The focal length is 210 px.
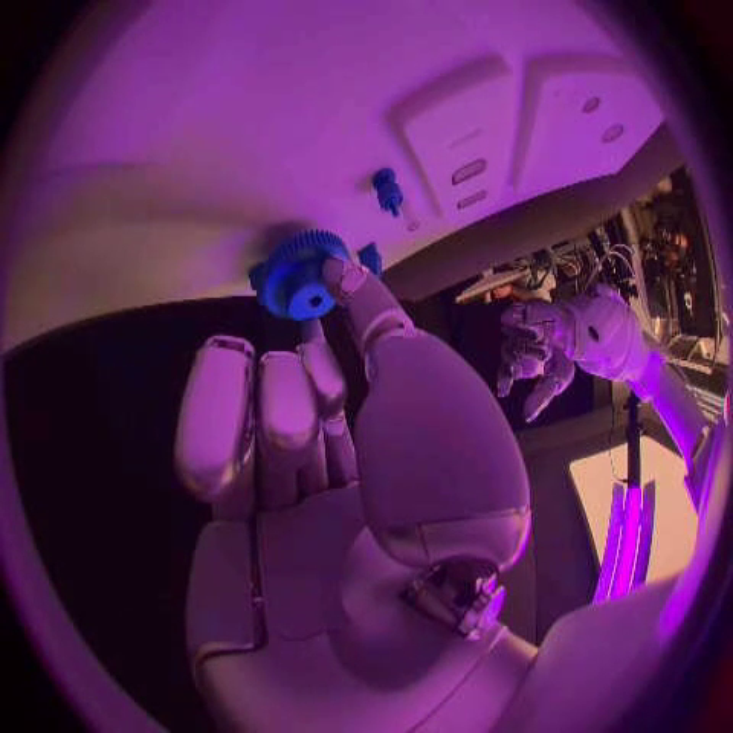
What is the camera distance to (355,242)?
158mm

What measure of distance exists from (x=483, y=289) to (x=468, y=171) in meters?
1.62

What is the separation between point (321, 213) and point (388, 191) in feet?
0.14

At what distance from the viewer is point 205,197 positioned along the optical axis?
0.199ft

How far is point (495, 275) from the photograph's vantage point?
1.31 meters

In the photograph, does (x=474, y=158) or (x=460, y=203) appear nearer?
(x=474, y=158)

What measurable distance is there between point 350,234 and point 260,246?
67 mm

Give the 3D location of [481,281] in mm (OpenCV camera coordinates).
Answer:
(936, -527, 1385)

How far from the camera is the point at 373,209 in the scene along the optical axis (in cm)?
12.4

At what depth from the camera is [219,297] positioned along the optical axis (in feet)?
0.45

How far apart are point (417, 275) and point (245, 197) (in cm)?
30.3

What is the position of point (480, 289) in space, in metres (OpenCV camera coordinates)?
(0.935, -0.485, 1.414)

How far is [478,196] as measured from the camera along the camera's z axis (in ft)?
0.40

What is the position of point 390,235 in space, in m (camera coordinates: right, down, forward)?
(0.025, -0.093, 0.168)

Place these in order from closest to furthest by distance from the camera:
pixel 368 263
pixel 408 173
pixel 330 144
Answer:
pixel 330 144 → pixel 408 173 → pixel 368 263

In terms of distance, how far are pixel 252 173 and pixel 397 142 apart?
66 millimetres

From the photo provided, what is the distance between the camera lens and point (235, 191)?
0.221 ft

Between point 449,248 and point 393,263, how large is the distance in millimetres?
85

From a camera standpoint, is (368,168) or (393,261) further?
(393,261)

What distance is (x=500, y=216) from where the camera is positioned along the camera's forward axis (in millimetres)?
168

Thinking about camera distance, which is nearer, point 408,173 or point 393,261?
point 408,173

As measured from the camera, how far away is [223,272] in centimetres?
11.5

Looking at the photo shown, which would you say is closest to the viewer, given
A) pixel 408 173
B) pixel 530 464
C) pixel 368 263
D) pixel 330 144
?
pixel 330 144
